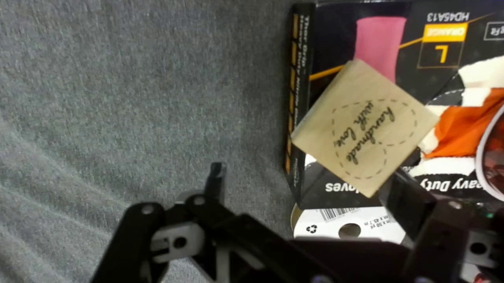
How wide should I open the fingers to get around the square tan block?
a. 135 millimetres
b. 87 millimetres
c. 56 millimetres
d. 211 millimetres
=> c.
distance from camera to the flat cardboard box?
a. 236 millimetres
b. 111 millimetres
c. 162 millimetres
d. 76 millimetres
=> c.
